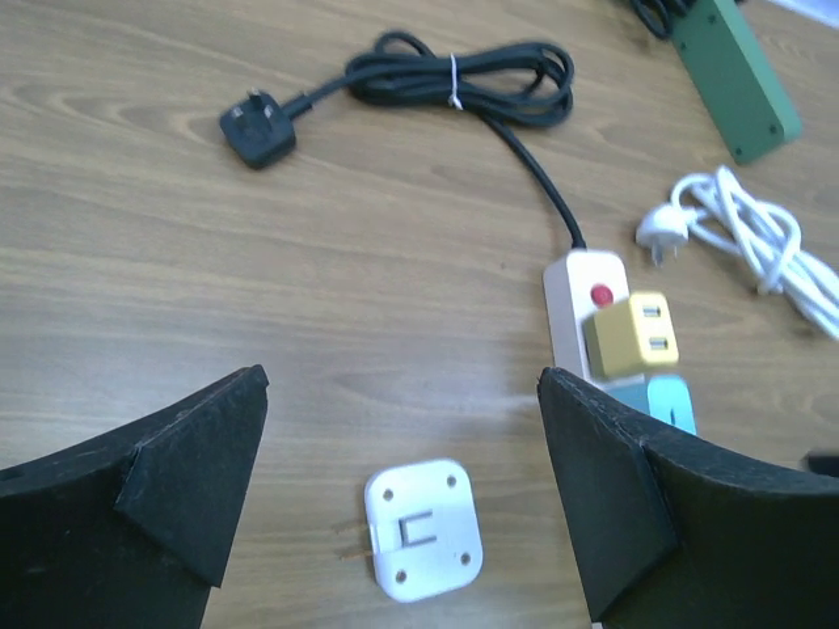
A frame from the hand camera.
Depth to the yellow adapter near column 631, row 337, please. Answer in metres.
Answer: Roughly 0.272m from the viewpoint.
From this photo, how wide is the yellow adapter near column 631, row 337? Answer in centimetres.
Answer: I'd estimate 4.8cm.
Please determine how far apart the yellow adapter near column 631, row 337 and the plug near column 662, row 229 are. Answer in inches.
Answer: Best guess: 5.1in.
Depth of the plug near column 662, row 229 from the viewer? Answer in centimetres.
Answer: 36.1cm, roughly.
